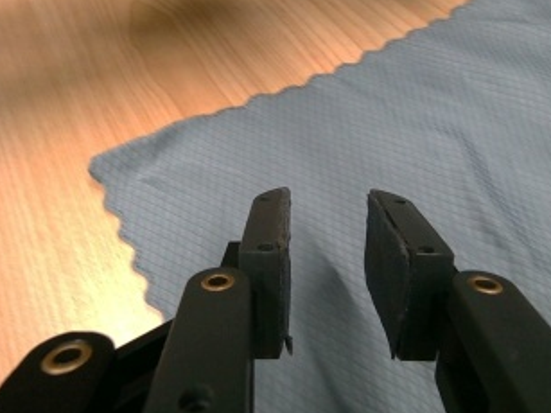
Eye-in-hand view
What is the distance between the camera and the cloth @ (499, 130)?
approx. 5.8 in
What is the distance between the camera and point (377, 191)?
approx. 3.8 in
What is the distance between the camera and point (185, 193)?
approx. 5.8 in
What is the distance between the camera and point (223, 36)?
approx. 7.4 in
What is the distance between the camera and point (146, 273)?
approx. 5.2 in
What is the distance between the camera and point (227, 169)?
approx. 5.9 in
